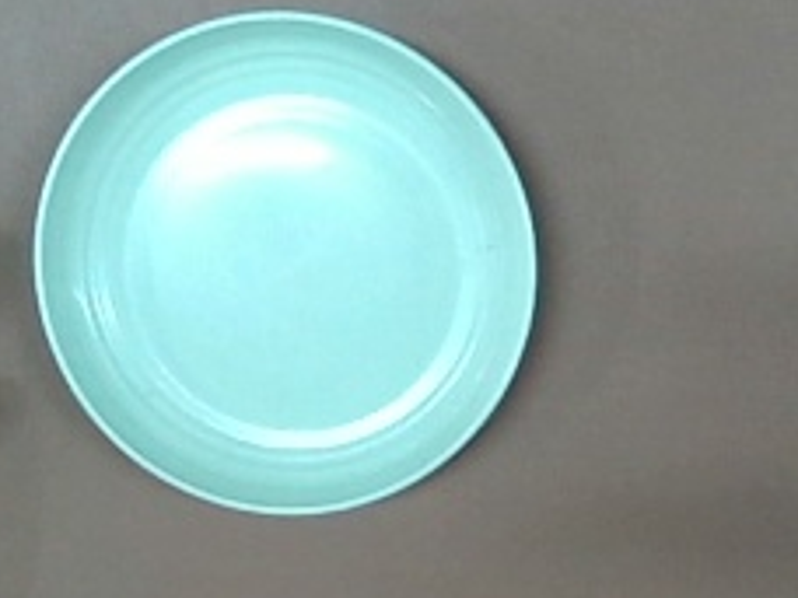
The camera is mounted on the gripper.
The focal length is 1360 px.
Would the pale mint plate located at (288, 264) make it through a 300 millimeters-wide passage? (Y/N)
Y
